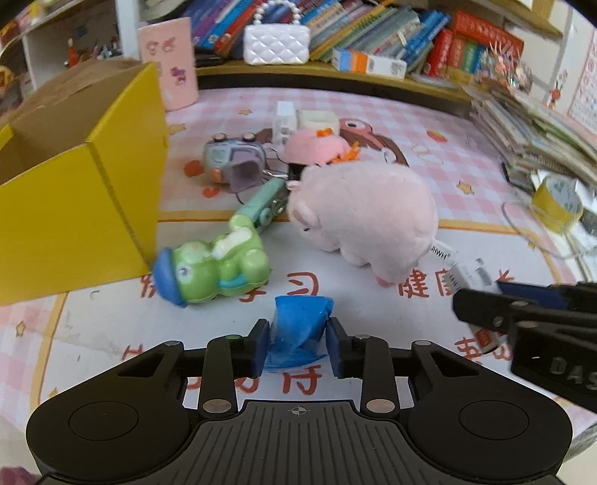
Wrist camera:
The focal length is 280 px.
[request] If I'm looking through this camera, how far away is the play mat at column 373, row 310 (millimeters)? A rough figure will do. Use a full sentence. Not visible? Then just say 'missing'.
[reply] The play mat at column 373, row 310 is at a depth of 192 mm.
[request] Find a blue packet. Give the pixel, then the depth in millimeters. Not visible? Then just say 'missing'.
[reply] column 298, row 332, 139 mm
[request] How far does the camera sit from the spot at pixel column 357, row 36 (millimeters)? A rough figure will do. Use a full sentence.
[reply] The depth of the spot at pixel column 357, row 36 is 434 mm.
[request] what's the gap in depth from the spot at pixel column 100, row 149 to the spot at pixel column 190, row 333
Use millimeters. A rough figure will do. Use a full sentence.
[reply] The spot at pixel column 190, row 333 sits deeper in the scene than the spot at pixel column 100, row 149, by 57 mm.
